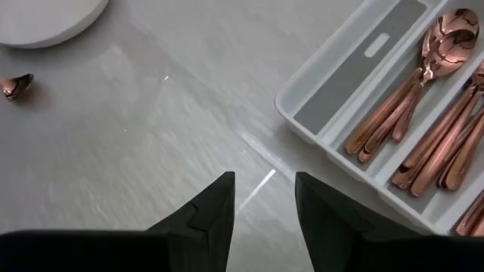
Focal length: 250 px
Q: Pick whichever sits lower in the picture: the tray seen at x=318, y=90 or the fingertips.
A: the fingertips
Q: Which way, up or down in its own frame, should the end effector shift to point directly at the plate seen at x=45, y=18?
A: up
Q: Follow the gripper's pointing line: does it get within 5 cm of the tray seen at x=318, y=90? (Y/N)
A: N
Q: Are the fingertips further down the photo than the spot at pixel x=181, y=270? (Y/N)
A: N
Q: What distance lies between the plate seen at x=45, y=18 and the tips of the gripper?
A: 44.1 cm
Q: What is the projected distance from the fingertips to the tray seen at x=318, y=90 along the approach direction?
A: 18.2 cm
